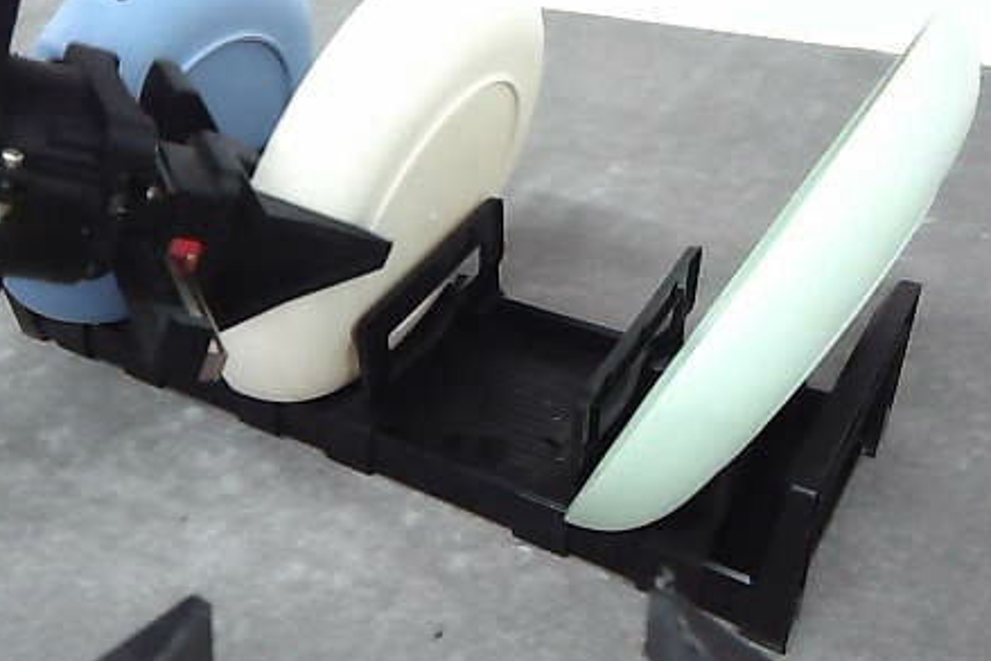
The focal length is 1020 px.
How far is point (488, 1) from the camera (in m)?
0.340
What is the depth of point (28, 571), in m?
0.409
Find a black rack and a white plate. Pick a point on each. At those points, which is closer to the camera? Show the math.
Black rack: at (500, 402), depth ~ 44.9 cm
White plate: at (809, 274), depth ~ 24.8 cm
Depths: 24.8 < 44.9
Closer: white plate
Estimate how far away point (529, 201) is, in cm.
57.8
